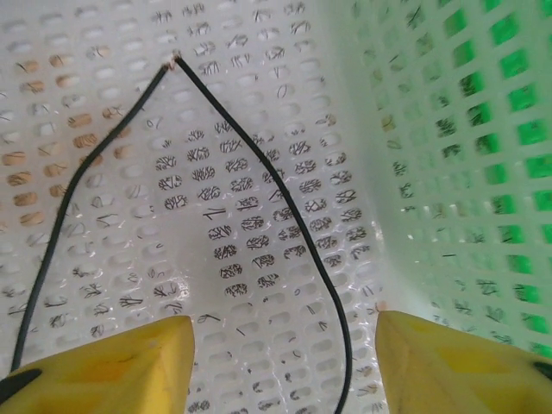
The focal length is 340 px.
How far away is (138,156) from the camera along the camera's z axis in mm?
154

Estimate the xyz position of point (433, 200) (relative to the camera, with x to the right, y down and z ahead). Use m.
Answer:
(0.064, -0.003, 0.138)

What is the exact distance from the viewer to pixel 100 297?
6.01 inches

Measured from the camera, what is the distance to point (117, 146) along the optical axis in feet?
0.504

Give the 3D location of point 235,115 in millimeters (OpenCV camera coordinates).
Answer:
(-21, -44, 159)

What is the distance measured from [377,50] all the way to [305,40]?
0.037 m

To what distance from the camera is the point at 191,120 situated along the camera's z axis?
0.514 ft

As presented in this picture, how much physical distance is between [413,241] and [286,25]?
120 mm

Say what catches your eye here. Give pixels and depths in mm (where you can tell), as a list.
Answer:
- basket floor (216,86): 158 mm
- black cable (273,173)

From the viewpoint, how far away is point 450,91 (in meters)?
0.117

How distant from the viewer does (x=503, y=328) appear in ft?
0.406

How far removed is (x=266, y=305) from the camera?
0.160m

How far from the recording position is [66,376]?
0.064 metres

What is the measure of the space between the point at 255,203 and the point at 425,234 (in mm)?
78

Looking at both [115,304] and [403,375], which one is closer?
[403,375]

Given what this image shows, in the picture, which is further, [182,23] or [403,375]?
[182,23]

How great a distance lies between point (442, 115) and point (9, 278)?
194mm

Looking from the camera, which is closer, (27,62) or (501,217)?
(501,217)
